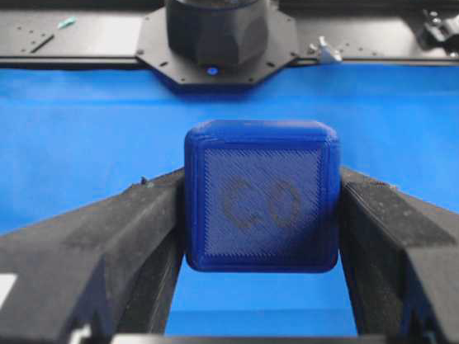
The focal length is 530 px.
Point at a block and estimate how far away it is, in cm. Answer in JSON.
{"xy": [262, 207], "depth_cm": 14.0}
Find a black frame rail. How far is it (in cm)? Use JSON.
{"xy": [83, 2], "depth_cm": 75.6}
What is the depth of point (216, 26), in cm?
58.8
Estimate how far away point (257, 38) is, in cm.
62.5
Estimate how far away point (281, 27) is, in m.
0.68
